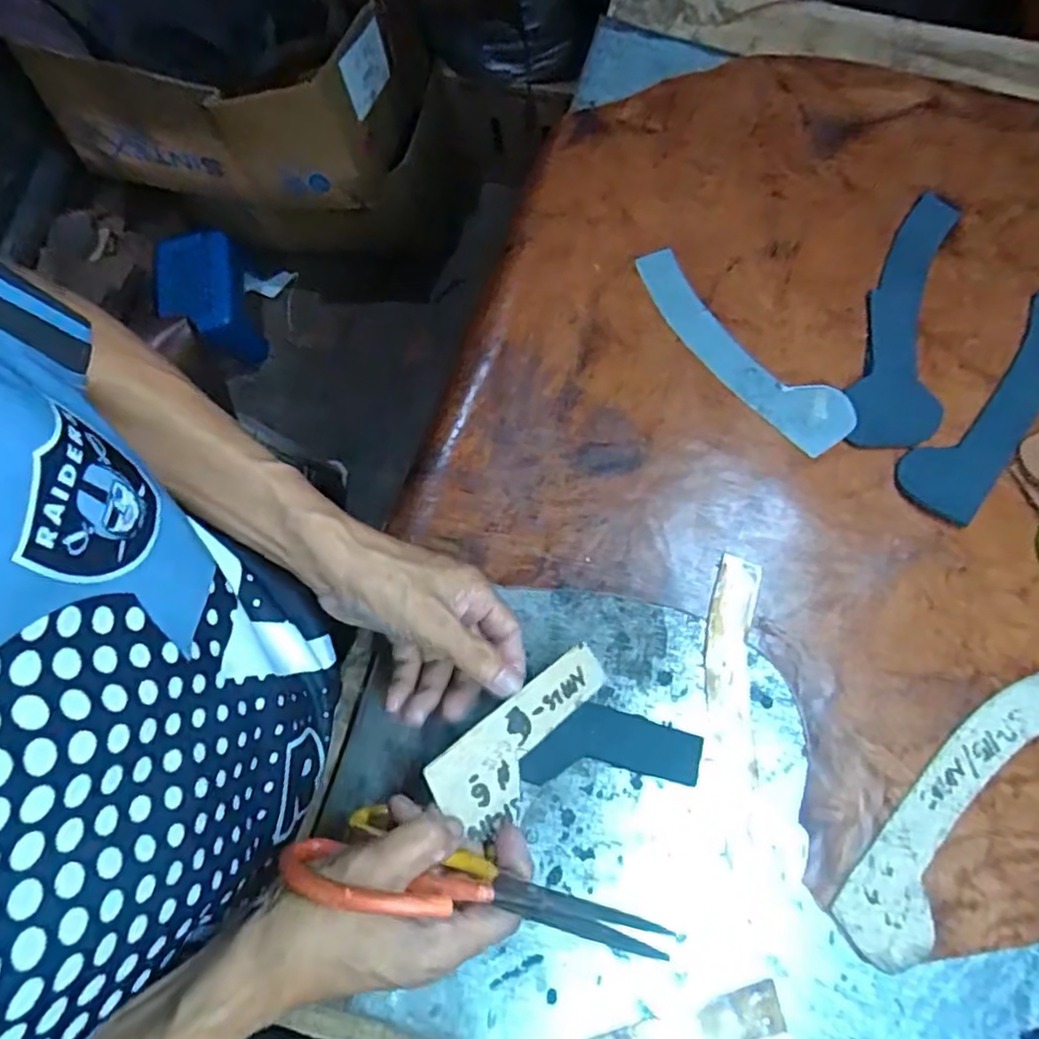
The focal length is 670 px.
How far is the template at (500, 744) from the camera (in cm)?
38.4
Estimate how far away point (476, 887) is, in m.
0.31
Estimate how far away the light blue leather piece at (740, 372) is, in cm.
50.0
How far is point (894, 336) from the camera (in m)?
0.50
